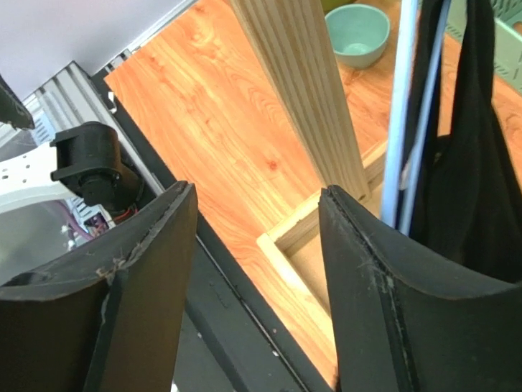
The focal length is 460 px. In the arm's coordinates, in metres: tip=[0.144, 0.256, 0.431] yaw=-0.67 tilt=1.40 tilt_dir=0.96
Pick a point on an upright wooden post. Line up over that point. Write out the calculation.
Upright wooden post: at (276, 22)
Spot straight below the gripper: (367, 336)
Error right in the image ≈ -0.005 m
Error up in the image ≈ 0.127 m
Image right, in the arm's axes = (cos(yaw), sin(yaw)) = (cos(-0.67), sin(-0.67)) = (0.784, -0.621)
Image up, in the arm's axes = (-sin(yaw), cos(yaw)) = (0.621, 0.784)
Move = error right × image right + error up × image up = -0.005 × (0.784, -0.621) + 0.127 × (0.621, 0.784) = (0.075, 0.103) m
New position = tip + move = (0.144, 0.256) + (0.075, 0.103) = (0.219, 0.359) m
Distance to move = √(0.075² + 0.103²) = 0.127 m
Lined up before the move (within 0.02 m)? 0.127 ≥ 0.02, so no
